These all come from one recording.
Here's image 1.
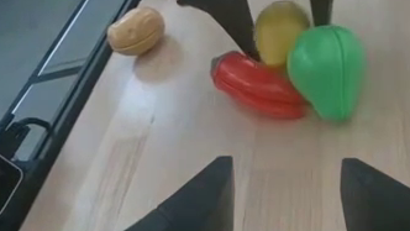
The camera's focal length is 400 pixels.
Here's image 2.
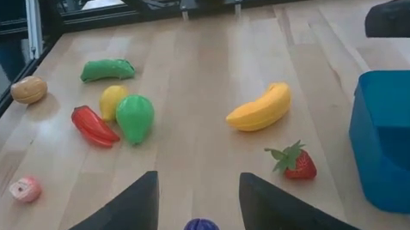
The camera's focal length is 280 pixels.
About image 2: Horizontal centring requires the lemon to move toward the right.
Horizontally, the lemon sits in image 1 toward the right.
